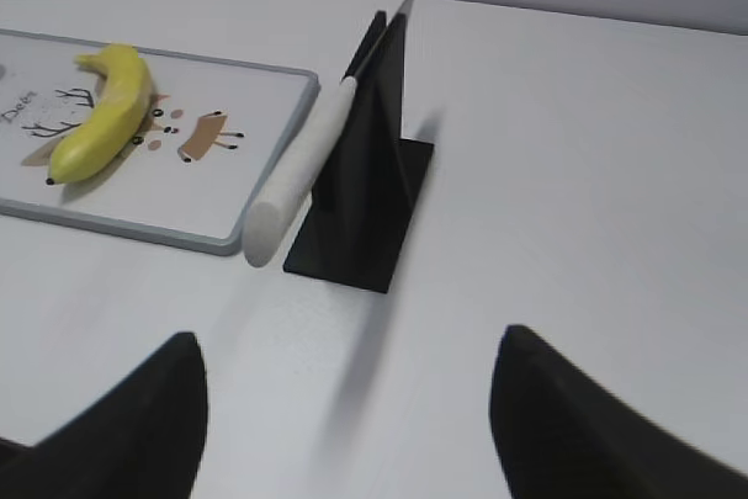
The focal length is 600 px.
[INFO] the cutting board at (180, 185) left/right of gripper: Left.
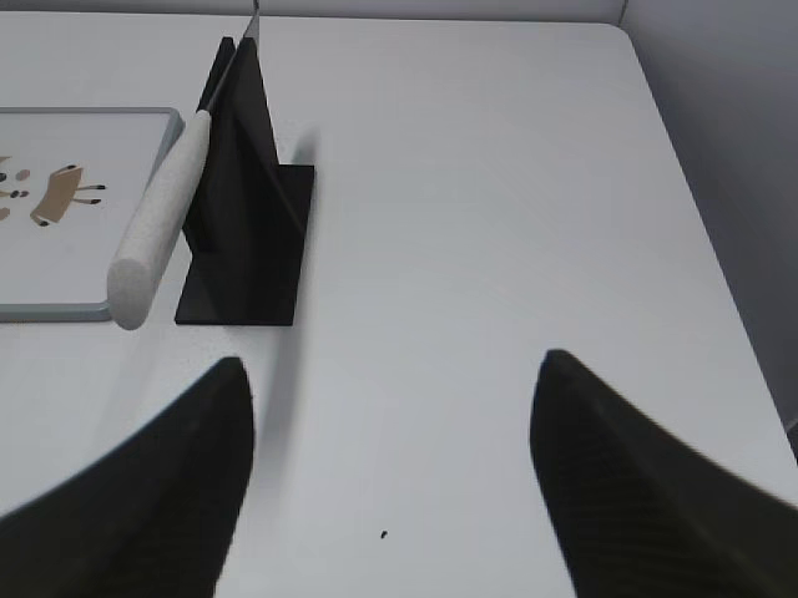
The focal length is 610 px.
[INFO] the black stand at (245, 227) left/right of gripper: Left.
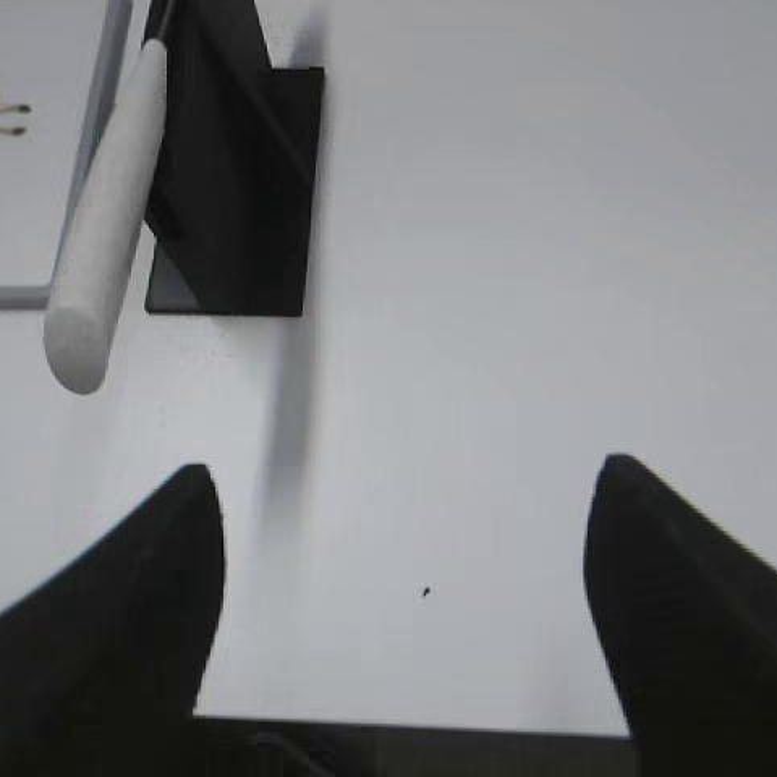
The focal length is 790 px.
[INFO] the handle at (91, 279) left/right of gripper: Left.
